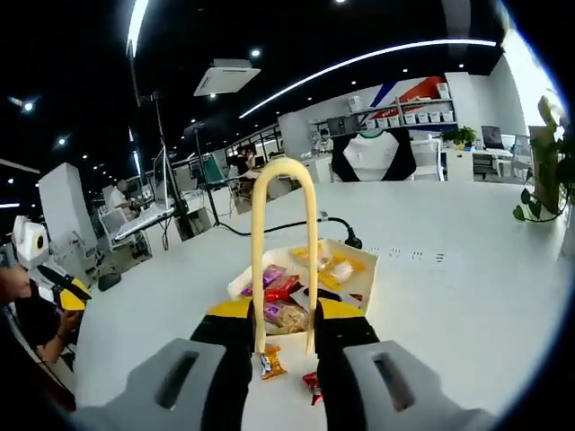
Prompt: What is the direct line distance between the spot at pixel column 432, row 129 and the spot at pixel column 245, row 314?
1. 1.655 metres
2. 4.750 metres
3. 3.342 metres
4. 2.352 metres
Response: 2. 4.750 metres

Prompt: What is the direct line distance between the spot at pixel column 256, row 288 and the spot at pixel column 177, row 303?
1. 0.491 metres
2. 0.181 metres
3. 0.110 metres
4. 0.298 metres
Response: 4. 0.298 metres

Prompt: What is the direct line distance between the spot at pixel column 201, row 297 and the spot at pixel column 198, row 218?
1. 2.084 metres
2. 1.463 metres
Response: 1. 2.084 metres

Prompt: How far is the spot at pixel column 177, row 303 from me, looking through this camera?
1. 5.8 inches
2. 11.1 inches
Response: 2. 11.1 inches

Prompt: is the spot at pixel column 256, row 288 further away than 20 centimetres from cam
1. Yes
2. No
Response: 2. No

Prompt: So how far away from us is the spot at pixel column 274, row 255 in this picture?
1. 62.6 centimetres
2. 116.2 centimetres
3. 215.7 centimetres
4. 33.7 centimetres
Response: 4. 33.7 centimetres

